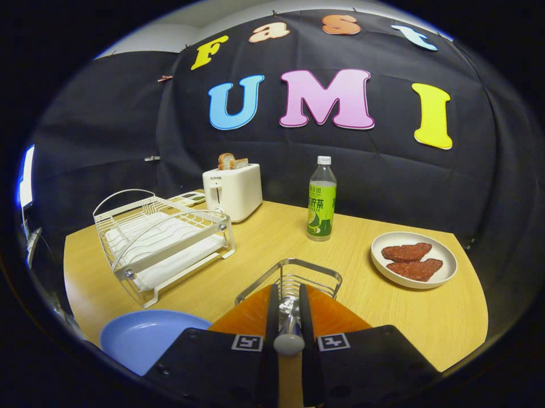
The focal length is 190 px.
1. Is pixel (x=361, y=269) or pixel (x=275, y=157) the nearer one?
pixel (x=361, y=269)
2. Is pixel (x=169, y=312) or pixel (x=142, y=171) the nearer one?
pixel (x=169, y=312)
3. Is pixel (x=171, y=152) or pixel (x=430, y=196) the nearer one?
pixel (x=430, y=196)
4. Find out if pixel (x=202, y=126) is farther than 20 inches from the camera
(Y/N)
Y
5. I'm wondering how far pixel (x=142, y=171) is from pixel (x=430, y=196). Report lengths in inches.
56.8 inches
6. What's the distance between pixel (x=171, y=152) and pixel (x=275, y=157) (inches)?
28.5 inches
